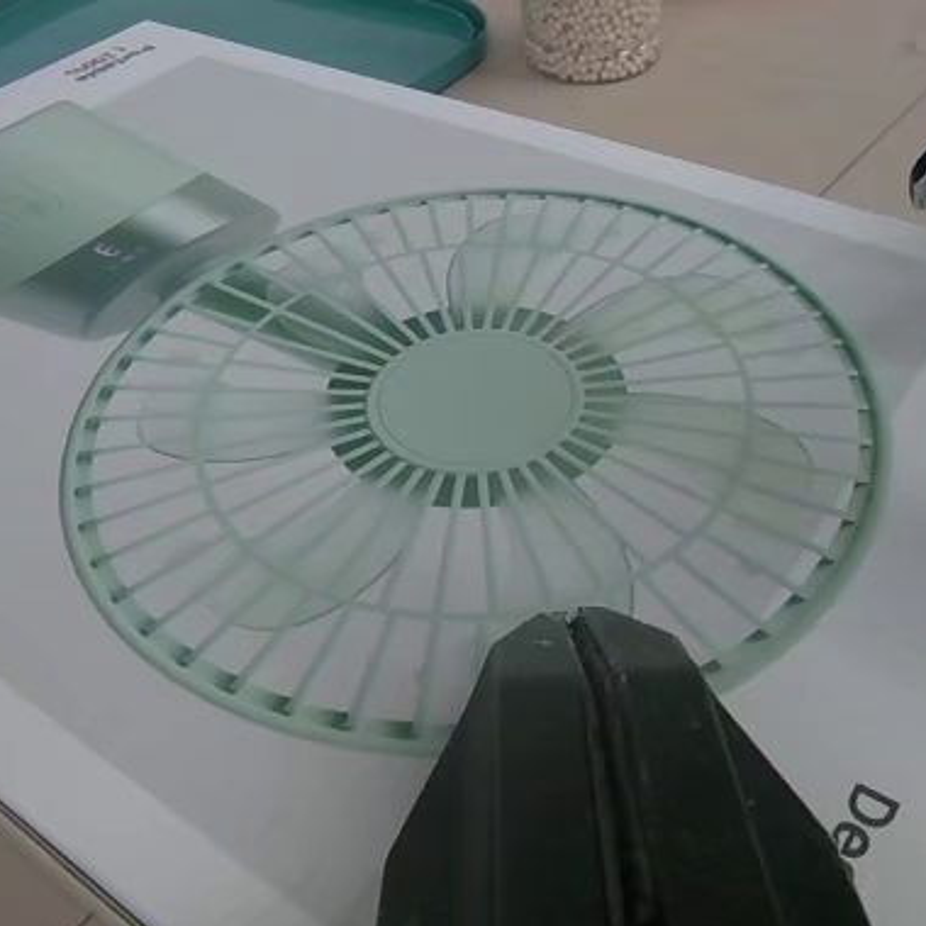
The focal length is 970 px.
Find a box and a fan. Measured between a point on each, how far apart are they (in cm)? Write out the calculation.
Box: at (210, 378), depth ≈ 13.7 cm
Fan: at (437, 420), depth ≈ 13.0 cm
Difference across the image ≈ 3.4 cm
Depth difference = 13.7 - 13.0 = 0.7 cm
Straight-line distance = √(difference across the image² + depth difference²) = √(3.4² + 0.7²) = 3.5 cm
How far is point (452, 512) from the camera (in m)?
0.120
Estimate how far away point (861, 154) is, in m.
0.338
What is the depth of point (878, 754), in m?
0.097
